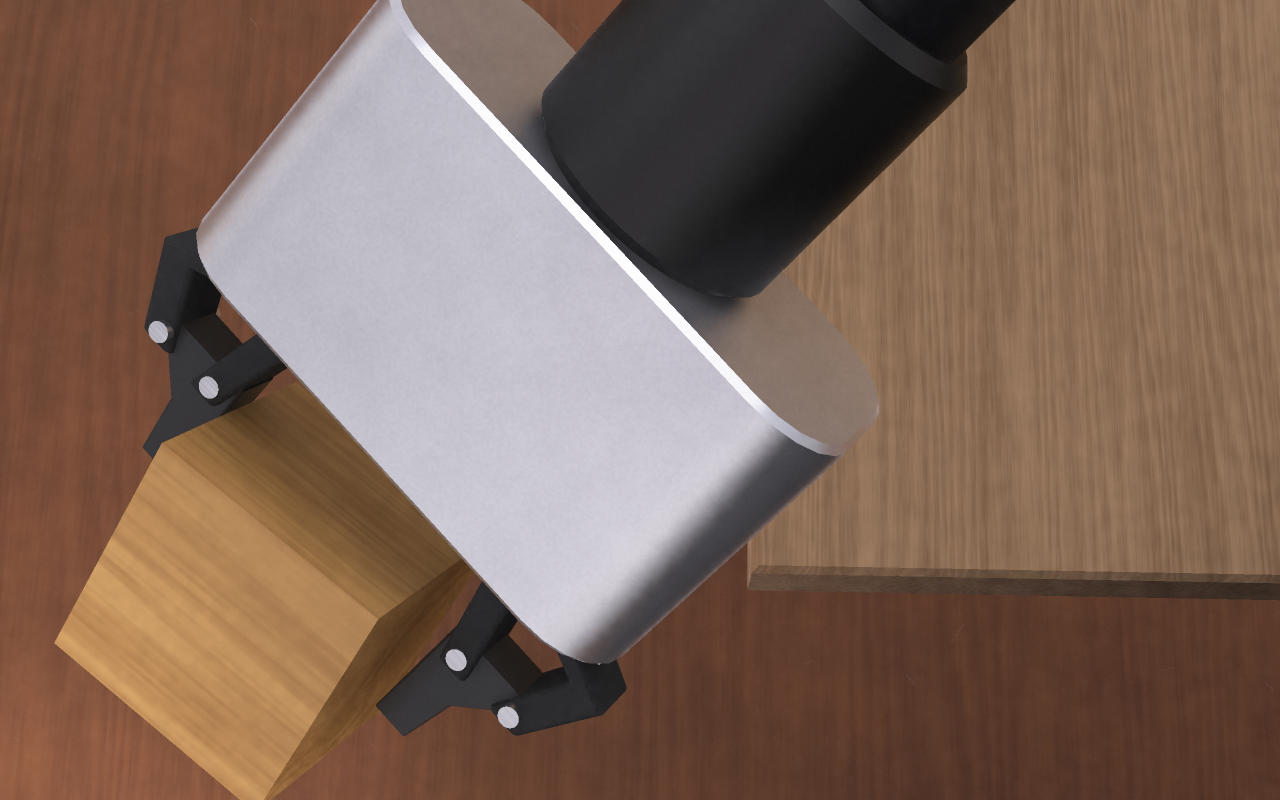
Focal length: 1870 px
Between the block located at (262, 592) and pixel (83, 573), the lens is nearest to the block located at (262, 592).
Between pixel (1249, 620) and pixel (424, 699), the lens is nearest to pixel (424, 699).
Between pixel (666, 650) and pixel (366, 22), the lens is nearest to pixel (366, 22).
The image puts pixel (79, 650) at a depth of 374 millimeters.
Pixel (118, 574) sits 366 millimeters from the camera.
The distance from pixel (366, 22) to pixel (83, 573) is 1049 millimeters.
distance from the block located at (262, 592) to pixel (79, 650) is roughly 47 millimeters
